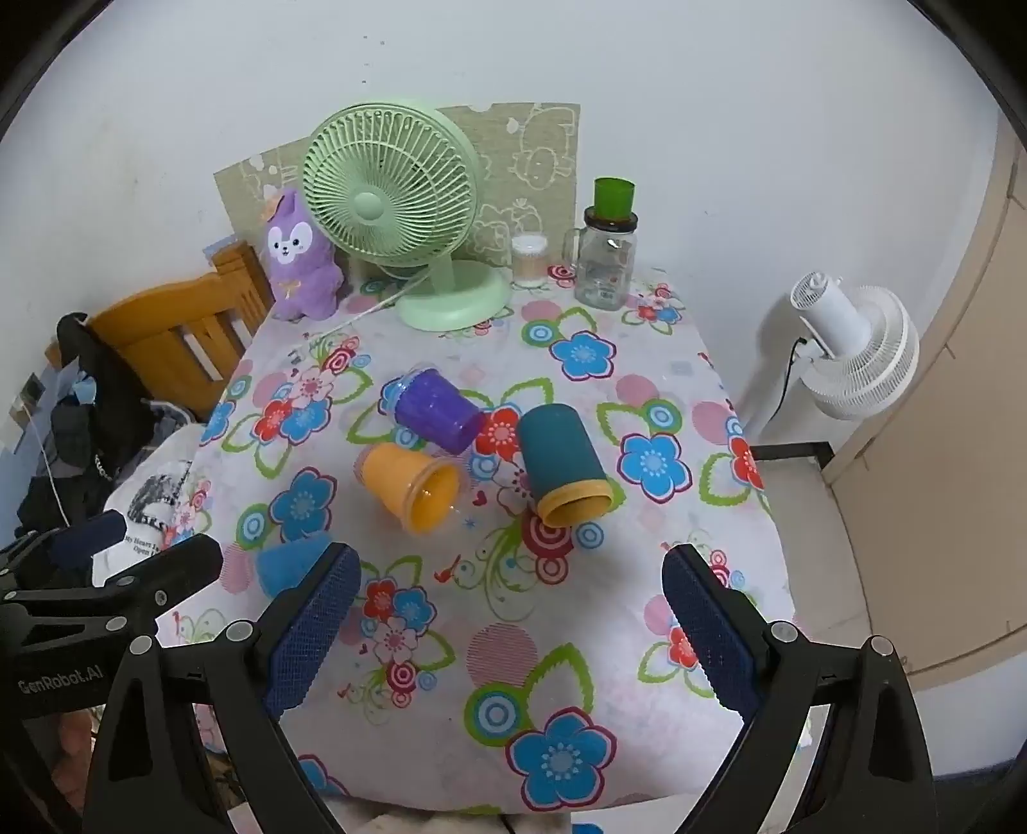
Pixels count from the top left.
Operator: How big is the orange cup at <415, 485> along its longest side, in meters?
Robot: About 0.093 m.
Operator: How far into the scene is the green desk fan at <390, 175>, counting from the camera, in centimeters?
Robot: About 30.7 cm.
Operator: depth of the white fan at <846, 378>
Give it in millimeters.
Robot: About 508 mm.
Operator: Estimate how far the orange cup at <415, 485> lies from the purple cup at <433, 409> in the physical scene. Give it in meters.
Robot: About 0.094 m.
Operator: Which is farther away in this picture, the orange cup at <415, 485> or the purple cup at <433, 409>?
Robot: The purple cup.
